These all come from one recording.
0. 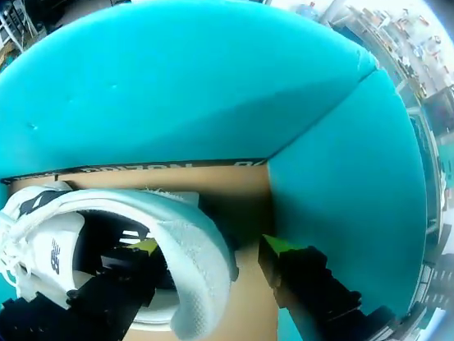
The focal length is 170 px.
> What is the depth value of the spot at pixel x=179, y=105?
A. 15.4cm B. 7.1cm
B. 7.1cm
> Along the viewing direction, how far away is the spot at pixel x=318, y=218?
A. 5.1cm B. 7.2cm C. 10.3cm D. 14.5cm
C. 10.3cm
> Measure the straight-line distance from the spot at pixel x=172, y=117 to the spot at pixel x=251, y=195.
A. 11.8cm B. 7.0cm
A. 11.8cm
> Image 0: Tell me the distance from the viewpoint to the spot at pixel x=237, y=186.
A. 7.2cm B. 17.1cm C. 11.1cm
B. 17.1cm
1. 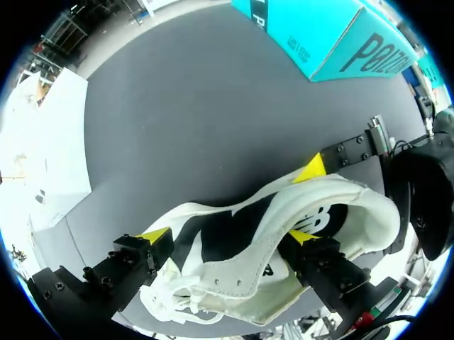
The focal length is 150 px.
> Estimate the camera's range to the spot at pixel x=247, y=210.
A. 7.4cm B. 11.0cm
B. 11.0cm
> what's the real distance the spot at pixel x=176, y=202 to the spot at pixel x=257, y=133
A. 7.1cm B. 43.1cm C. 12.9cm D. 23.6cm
C. 12.9cm
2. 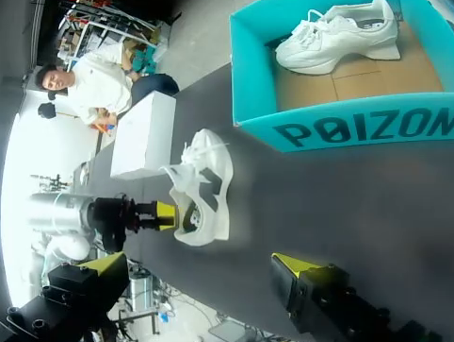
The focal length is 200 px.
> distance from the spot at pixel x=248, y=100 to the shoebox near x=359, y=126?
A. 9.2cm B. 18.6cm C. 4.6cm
B. 18.6cm
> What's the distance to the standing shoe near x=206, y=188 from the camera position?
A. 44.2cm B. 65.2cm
A. 44.2cm
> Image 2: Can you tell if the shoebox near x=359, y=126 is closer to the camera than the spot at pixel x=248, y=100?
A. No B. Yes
B. Yes
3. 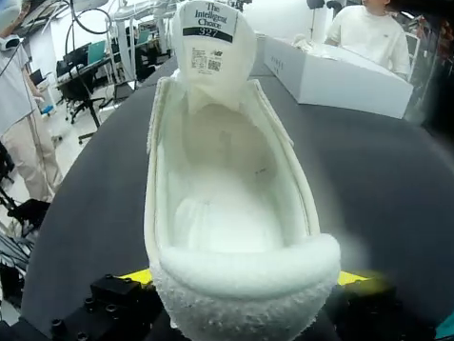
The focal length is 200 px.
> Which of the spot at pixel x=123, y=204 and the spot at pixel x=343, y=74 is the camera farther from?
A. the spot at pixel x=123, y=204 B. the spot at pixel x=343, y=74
B. the spot at pixel x=343, y=74
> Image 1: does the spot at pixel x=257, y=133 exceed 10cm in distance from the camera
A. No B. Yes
B. Yes
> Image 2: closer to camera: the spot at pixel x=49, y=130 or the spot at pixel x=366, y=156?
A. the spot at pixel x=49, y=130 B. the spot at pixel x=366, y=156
B. the spot at pixel x=366, y=156
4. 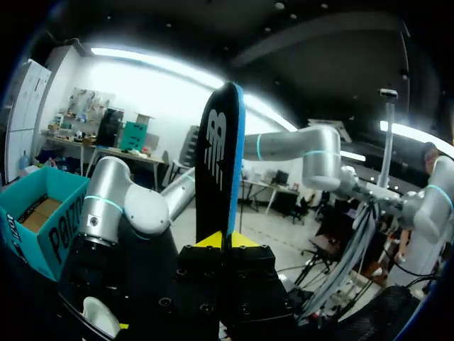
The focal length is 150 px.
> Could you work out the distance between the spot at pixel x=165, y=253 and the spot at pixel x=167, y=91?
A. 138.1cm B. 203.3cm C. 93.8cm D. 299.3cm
D. 299.3cm
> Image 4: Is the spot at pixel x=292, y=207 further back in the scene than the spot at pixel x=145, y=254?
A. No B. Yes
B. Yes
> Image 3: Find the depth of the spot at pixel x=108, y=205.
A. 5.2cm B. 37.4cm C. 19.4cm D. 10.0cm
C. 19.4cm
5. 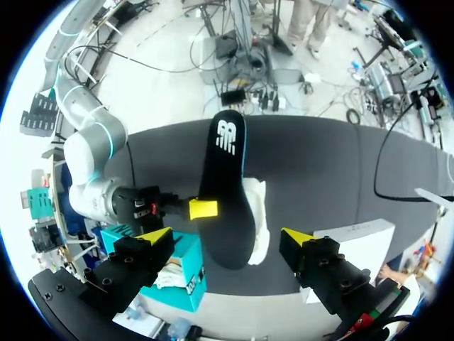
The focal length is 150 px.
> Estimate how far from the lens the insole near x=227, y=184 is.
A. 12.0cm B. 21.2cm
B. 21.2cm
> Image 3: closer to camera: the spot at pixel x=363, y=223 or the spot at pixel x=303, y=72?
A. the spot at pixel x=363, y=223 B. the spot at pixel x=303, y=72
A. the spot at pixel x=363, y=223
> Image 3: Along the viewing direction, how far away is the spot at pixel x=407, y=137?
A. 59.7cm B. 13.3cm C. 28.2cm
C. 28.2cm
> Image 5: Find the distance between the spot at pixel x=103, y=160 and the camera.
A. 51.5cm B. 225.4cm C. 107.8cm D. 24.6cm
D. 24.6cm
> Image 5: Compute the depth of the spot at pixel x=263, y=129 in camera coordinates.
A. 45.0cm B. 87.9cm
A. 45.0cm
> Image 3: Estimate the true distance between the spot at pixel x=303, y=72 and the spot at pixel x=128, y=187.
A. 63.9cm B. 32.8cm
B. 32.8cm
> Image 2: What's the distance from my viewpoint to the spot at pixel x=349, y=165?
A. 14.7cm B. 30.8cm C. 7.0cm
B. 30.8cm
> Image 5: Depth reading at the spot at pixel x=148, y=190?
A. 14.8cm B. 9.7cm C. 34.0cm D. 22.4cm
D. 22.4cm
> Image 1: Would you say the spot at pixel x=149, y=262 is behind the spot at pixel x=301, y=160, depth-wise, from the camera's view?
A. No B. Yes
A. No
